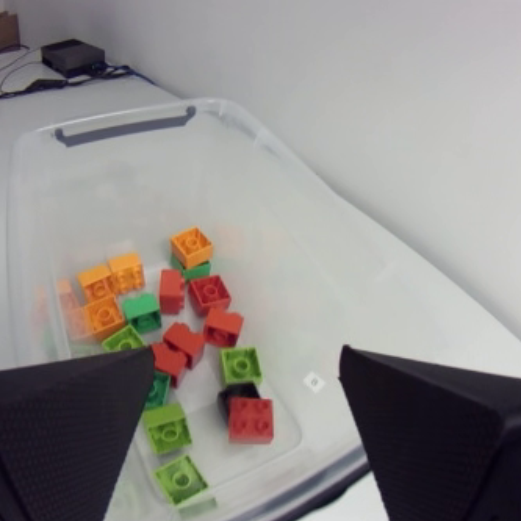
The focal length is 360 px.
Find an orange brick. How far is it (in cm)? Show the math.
Position in the image: (191, 243)
Edges: (173, 255), (208, 240)
Apparent size = sqrt((208 - 173)**2 + (255 - 240)**2) = 38 px
Actual size ~ 3.7 cm
Distance = focal length * actual size / apparent size = 360 * 3.7 / 38 = 35.1 cm
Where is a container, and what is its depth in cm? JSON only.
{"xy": [129, 177], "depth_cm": 29.4}
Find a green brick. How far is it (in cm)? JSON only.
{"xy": [177, 476], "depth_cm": 22.2}
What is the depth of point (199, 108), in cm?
28.2
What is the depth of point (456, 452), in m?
0.051
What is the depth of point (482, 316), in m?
0.409
